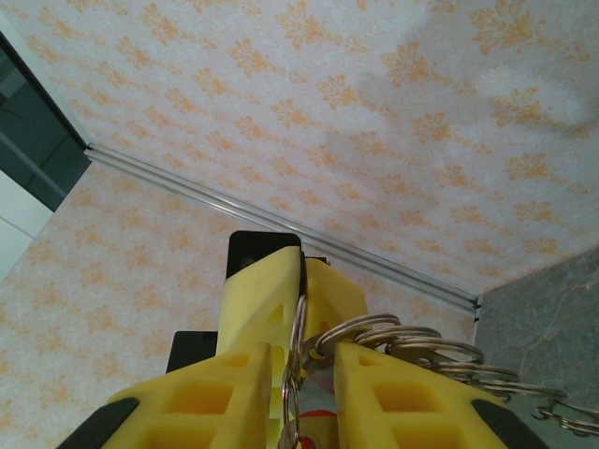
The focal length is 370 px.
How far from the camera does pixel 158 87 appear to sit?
580 millimetres

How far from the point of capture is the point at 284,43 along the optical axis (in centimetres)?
41.9

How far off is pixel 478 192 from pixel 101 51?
59.9 centimetres

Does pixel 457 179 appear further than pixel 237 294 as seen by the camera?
Yes

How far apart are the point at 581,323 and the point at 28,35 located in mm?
923

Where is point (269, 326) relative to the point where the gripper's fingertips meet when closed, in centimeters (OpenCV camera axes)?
(-1.0, -0.6, 0.7)

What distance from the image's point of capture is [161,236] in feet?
2.670

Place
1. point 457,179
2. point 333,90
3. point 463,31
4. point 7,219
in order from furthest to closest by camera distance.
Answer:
point 7,219 → point 457,179 → point 333,90 → point 463,31

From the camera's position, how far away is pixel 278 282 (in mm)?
105

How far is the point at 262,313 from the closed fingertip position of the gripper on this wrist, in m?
0.017

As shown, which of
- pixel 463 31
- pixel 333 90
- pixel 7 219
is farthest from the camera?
pixel 7 219

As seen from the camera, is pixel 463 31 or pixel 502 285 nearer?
pixel 463 31

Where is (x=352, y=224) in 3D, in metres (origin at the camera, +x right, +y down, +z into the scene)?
(0.099, 0.005, 0.739)

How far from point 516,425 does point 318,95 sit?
0.456 meters

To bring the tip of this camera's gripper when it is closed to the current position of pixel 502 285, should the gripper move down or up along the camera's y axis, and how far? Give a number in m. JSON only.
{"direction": "down", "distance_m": 0.088}

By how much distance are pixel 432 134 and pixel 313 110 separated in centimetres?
16.0

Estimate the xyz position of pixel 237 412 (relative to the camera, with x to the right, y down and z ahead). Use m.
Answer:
(-0.011, 0.032, 0.060)

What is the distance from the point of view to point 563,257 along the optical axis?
0.555m

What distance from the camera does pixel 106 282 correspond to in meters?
0.762

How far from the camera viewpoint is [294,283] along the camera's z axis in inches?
4.02

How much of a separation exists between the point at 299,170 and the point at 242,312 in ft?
1.786

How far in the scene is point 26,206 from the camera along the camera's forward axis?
2149 millimetres

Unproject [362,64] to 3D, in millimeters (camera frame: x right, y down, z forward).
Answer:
(66, -175, 405)

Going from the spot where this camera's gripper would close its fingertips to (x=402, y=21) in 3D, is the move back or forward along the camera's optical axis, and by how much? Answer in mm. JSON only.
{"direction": "forward", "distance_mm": 253}

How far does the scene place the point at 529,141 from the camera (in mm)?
409

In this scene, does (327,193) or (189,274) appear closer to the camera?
(327,193)

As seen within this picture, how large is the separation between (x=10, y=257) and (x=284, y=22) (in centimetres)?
252.9
